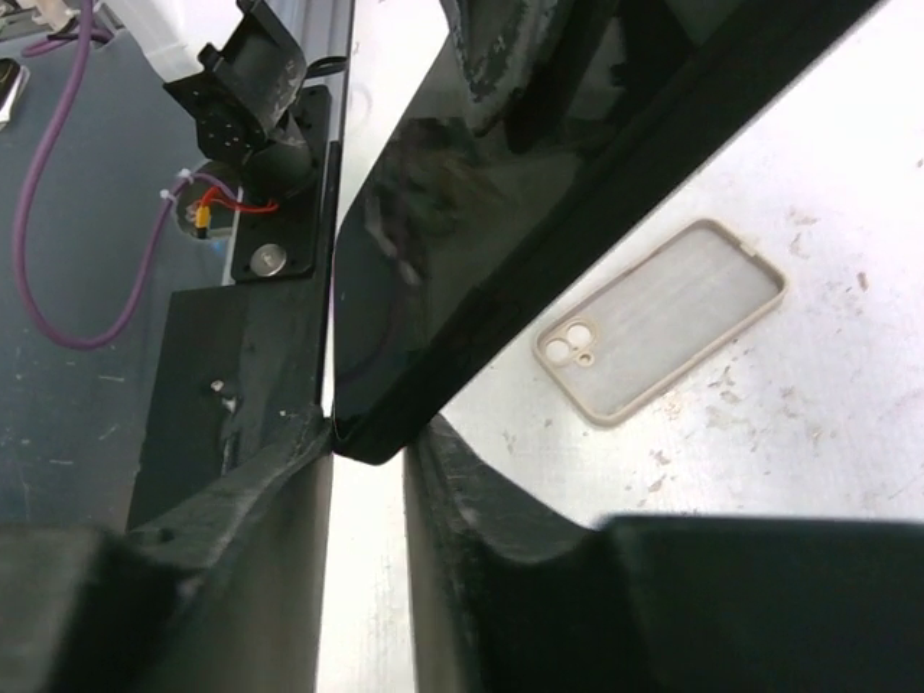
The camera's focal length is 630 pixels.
On which side, left or right, of the fingers is the black phone @ (521, 172)?
right
